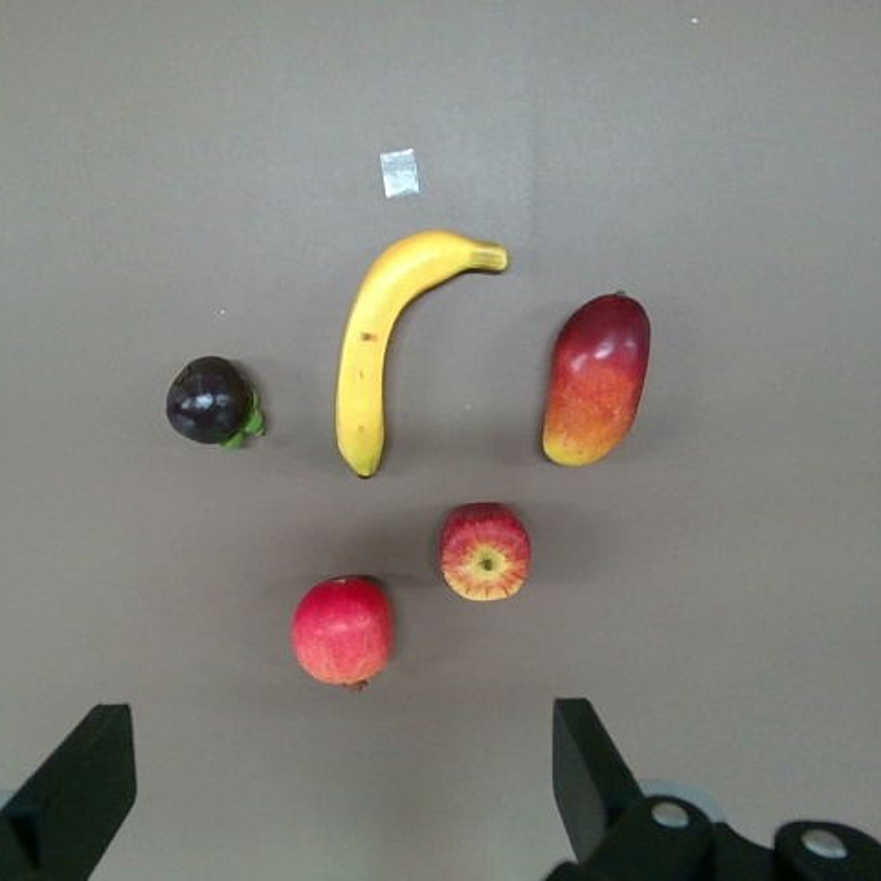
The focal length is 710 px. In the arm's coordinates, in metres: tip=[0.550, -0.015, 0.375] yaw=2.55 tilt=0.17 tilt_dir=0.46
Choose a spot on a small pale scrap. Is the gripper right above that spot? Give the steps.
Small pale scrap: at (399, 175)
Going straight down, the gripper lands at: (421, 412)
Error right in the picture ≈ -0.013 m
Error up in the picture ≈ 0.168 m
Picture right, in the arm's axes = (cos(yaw), sin(yaw)) = (cos(2.55), sin(2.55)) = (-0.830, 0.558)
Picture up, in the arm's axes = (-sin(yaw), cos(yaw)) = (-0.558, -0.830)
Move = error right × picture right + error up × picture up = -0.013 × (-0.830, 0.558) + 0.168 × (-0.558, -0.830) = (-0.083, -0.147) m
Target = tip + move = (0.550, -0.015) + (-0.083, -0.147) = (0.467, -0.162) m
Distance to move = √((-0.083)² + (-0.147)²) = 0.169 m
Lined up (within 0.02 m)? 0.169 ≥ 0.02, so no
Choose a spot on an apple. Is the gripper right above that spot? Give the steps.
Apple: at (483, 551)
Going straight down, the gripper lands at: (421, 412)
Error right in the picture ≈ 0.044 m
Error up in the picture ≈ -0.087 m
Picture right, in the arm's axes = (cos(yaw), sin(yaw)) = (cos(2.55), sin(2.55)) = (-0.830, 0.558)
Picture up, in the arm's axes = (-sin(yaw), cos(yaw)) = (-0.558, -0.830)
Move = error right × picture right + error up × picture up = 0.044 × (-0.830, 0.558) + (-0.087) × (-0.558, -0.830) = (0.012, 0.097) m
Target = tip + move = (0.550, -0.015) + (0.012, 0.097) = (0.562, 0.082) m
Distance to move = √(0.012² + 0.097²) = 0.098 m
Lined up (within 0.02 m)? 0.098 ≥ 0.02, so no
